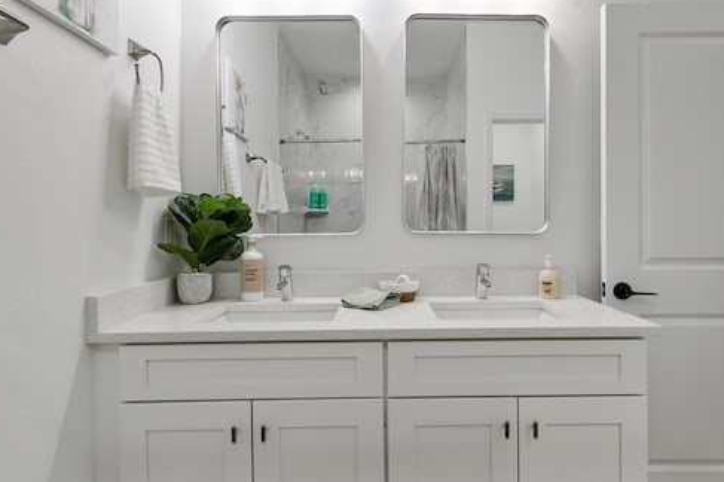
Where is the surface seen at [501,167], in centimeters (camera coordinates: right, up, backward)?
(54, 29, -191)

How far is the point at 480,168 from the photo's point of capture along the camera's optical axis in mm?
1902

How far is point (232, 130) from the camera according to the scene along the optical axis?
1.99 m

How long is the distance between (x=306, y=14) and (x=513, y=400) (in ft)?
5.12

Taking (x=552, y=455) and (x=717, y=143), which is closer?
(x=552, y=455)

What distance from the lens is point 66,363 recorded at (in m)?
1.32

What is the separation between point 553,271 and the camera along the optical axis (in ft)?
6.06

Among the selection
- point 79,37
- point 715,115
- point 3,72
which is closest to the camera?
point 3,72

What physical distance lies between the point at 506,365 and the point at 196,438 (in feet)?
2.86

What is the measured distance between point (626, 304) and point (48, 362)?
1805 millimetres

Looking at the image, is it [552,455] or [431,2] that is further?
[431,2]

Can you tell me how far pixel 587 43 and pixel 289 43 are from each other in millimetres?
1174

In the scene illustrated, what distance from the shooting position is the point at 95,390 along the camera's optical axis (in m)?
1.43

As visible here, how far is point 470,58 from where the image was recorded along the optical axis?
1.91 m

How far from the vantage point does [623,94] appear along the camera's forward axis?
1773 mm

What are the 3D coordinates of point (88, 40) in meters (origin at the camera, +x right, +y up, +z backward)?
(-0.72, 0.53, -1.35)

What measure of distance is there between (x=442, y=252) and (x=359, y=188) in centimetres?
41

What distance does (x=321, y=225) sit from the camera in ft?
6.51

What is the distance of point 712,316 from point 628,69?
96cm

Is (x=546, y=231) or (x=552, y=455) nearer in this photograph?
(x=552, y=455)

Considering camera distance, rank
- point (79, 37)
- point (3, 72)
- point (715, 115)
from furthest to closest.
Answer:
point (715, 115), point (79, 37), point (3, 72)

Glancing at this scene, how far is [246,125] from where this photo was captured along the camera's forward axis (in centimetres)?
199

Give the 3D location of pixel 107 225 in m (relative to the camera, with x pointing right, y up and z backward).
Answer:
(-0.73, 0.05, -1.48)
